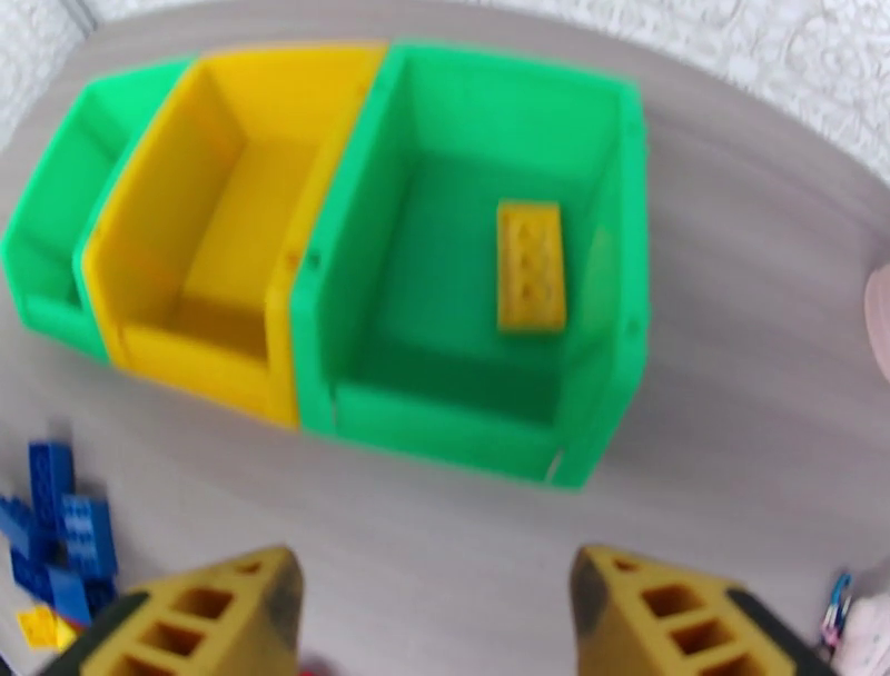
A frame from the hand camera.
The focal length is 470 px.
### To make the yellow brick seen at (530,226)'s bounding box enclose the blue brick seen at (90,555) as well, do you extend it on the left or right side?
left

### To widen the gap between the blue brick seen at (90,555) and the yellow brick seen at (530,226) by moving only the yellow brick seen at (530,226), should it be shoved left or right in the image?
right

